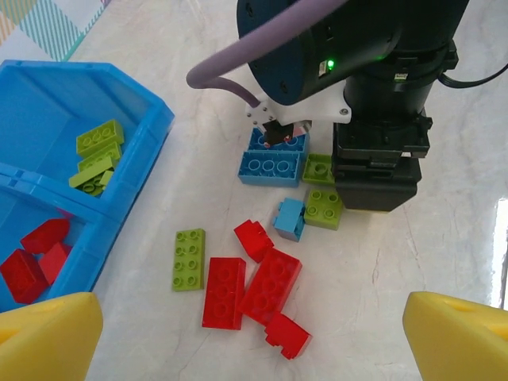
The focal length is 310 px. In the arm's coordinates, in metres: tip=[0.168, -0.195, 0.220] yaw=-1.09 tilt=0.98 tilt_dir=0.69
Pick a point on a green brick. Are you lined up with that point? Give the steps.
Green brick: at (189, 244)
Spot straight below the gripper: (323, 340)
Offset right in the picture ≈ -0.129 m
Offset up in the picture ≈ 0.097 m
Picture right, in the arm's axes = (cos(yaw), sin(yaw)) = (cos(-1.09), sin(-1.09)) = (0.462, -0.887)
Picture up, in the arm's axes = (-sin(yaw), cos(yaw)) = (0.887, 0.462)
Move = offset right · picture right + offset up · picture up = -0.129 · (0.462, -0.887) + 0.097 · (0.887, 0.462) = (0.026, 0.159) m
Target = tip + move = (0.168, -0.195) + (0.026, 0.159) = (0.194, -0.036) m
Distance to move = √(0.026² + 0.159²) = 0.161 m
Lined up (within 0.02 m)? 0.161 ≥ 0.02, so no
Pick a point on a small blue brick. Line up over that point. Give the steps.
Small blue brick: at (267, 168)
Spot straight below the gripper: (323, 340)
Offset right in the picture ≈ -0.038 m
Offset up in the picture ≈ 0.170 m
Picture right, in the arm's axes = (cos(yaw), sin(yaw)) = (cos(-1.09), sin(-1.09)) = (0.462, -0.887)
Picture up, in the arm's axes = (-sin(yaw), cos(yaw)) = (0.887, 0.462)
Move = offset right · picture right + offset up · picture up = -0.038 · (0.462, -0.887) + 0.170 · (0.887, 0.462) = (0.133, 0.112) m
Target = tip + move = (0.168, -0.195) + (0.133, 0.112) = (0.301, -0.083) m
Distance to move = √(0.133² + 0.112²) = 0.174 m
Lined up before moving (within 0.02 m)? 0.174 ≥ 0.02, so no
